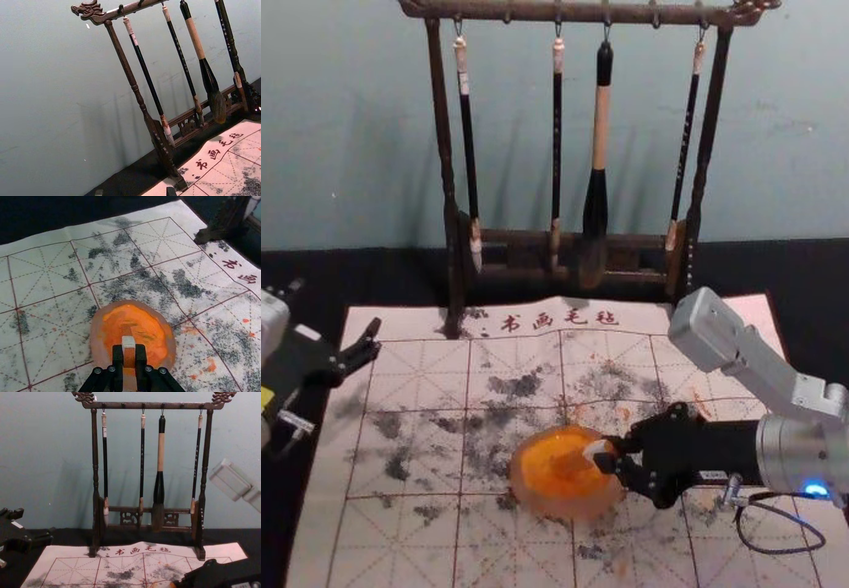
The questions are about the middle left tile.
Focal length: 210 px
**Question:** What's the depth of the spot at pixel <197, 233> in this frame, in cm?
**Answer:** Approx. 34.7 centimeters

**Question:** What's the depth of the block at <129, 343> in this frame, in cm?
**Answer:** Approx. 15.2 centimeters

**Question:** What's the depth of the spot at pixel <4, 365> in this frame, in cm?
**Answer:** Approx. 21.6 centimeters

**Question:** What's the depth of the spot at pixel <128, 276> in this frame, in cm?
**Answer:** Approx. 30.2 centimeters

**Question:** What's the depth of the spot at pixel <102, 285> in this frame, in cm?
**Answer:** Approx. 28.8 centimeters

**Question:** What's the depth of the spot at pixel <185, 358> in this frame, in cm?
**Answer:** Approx. 23.5 centimeters

